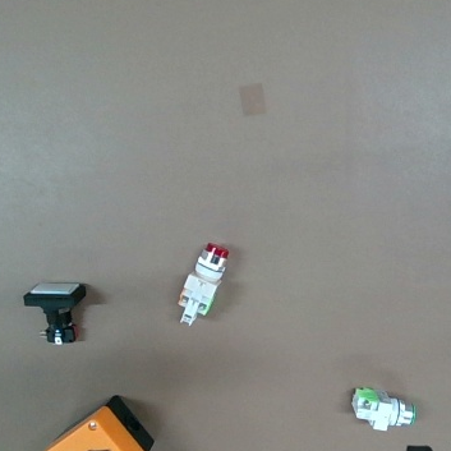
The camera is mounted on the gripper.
Question: If a robot told to pick up whichever of the red button at 203,281 or the green-tipped white button at 382,408 is on the left grabbed the wrong one, which did it grab?
Answer: the green-tipped white button

Question: The orange block at 92,440 would fall on which page of a book spread, left or right, if the image is printed as-is?
Answer: left

Question: In the camera image, which way does the gripper travel when it goes straight from the green-tipped white button at 382,408 over to the red button at 203,281: right or left?
Answer: left

Question: If the photo were read like a map with north at the top, which of the white cap at 54,307 or the green-tipped white button at 382,408 would be further north?
Answer: the white cap

Question: Within the frame, could more equal-width items be lined up side by side to the right of the white cap at 54,307 than to its left?
Answer: yes

